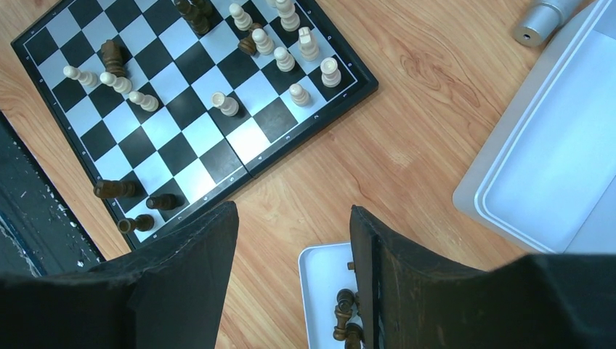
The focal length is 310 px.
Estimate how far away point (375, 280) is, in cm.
9.3
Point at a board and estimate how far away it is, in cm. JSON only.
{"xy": [189, 152], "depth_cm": 29.8}
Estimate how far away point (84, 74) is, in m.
0.31
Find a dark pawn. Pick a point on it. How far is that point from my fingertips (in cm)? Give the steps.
Where the fingertips would meet: at (292, 210), depth ≈ 14.9 cm
Dark pawn: at (142, 223), depth ≈ 28.9 cm
Ahead = object depth - fingertip depth = 28.9 - 14.9 = 14.0 cm
Right of the fingertips ≈ -14.6 cm
Down from the fingertips ≈ 2.9 cm
Distance = √(ahead² + right² + down²) = √(14.0² + (-14.6)² + 2.9²) = 20.4 cm
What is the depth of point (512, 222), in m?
0.27
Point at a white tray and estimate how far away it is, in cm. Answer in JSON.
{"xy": [326, 276], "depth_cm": 28.9}
